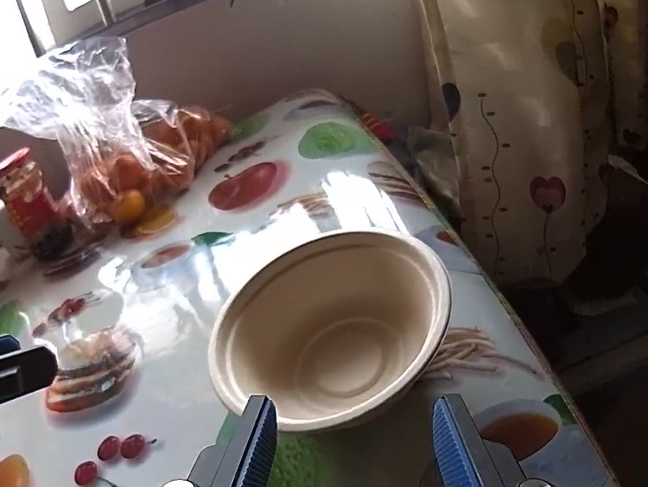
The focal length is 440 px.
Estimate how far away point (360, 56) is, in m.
0.63
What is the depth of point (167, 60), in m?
0.56
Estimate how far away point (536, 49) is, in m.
0.36
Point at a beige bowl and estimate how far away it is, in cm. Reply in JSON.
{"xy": [342, 320], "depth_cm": 27.1}
